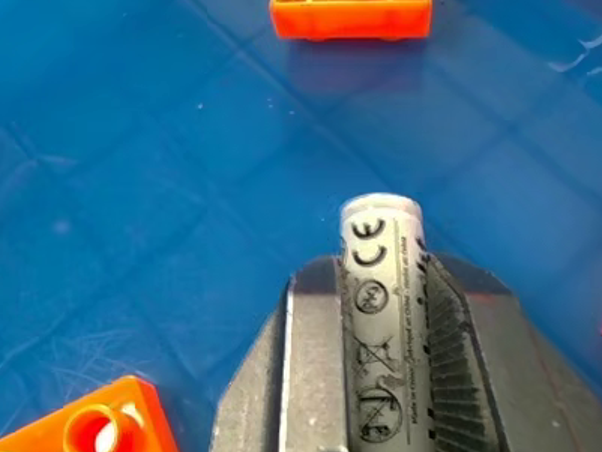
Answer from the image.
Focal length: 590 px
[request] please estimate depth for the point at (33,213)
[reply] About 0.130 m
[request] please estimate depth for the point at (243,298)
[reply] About 0.115 m
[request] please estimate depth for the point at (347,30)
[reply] About 0.131 m
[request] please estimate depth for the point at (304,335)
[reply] About 0.073 m
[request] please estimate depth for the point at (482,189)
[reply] About 0.118 m
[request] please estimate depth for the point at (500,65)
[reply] About 0.129 m
